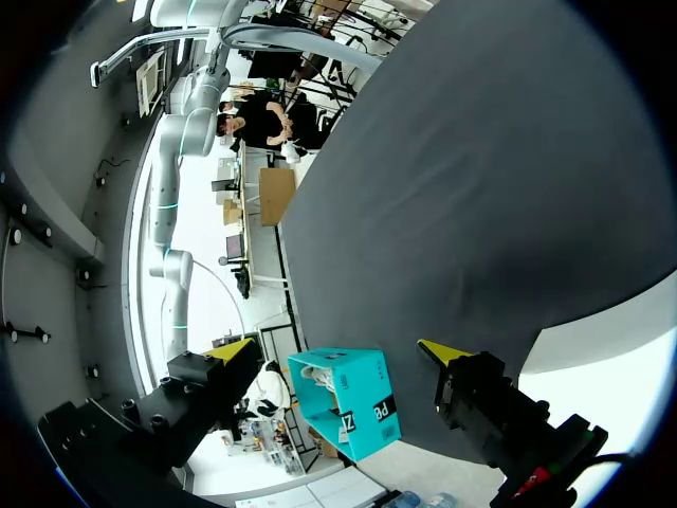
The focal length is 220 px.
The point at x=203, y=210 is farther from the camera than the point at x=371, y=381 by 2.7 meters.
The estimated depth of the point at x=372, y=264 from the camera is 0.5 meters.
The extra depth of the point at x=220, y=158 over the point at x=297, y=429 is 0.8 meters.
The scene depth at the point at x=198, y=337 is 2.6 meters.
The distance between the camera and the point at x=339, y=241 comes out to 0.7 meters.
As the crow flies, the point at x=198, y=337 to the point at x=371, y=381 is 3.1 meters.
